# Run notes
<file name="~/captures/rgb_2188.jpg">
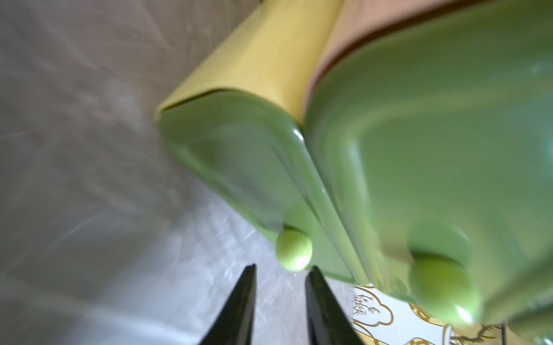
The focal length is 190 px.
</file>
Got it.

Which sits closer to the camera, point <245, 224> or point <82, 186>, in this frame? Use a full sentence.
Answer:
Between point <245, 224> and point <82, 186>, the one that comes first in depth is point <82, 186>.
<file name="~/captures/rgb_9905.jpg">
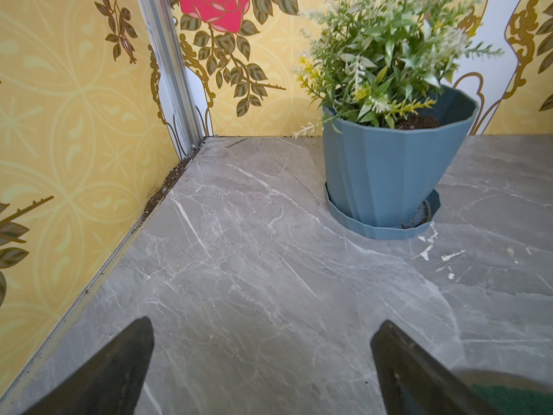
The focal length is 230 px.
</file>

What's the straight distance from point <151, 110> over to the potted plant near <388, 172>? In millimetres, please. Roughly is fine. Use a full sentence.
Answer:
The potted plant near <388, 172> lies at a distance from point <151, 110> of about 396mm.
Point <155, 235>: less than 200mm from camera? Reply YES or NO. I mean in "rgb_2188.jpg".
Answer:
YES
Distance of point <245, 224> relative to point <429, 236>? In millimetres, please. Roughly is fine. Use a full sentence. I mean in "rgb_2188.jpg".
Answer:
Point <429, 236> and point <245, 224> sit about 110mm from each other.
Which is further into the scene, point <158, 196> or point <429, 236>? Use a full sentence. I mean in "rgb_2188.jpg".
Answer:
Comparing point <429, 236> and point <158, 196>, the more distant object is point <158, 196>.
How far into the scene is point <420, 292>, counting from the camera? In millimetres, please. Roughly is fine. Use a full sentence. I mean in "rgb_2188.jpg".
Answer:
From where the picture was taken, point <420, 292> is about 82mm away.
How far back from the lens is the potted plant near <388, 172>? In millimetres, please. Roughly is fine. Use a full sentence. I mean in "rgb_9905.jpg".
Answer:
The potted plant near <388, 172> is at a depth of 218mm.
